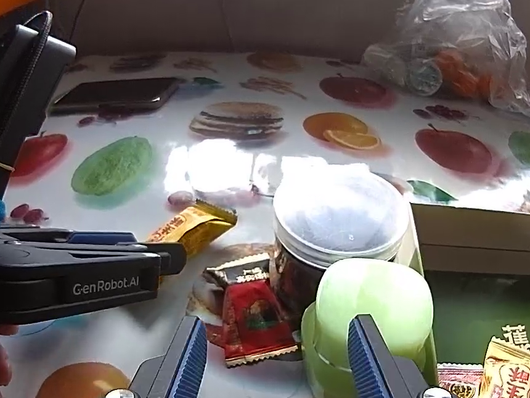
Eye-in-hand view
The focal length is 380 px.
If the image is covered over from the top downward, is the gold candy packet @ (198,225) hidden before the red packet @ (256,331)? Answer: yes
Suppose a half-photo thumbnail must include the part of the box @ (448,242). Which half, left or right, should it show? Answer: right
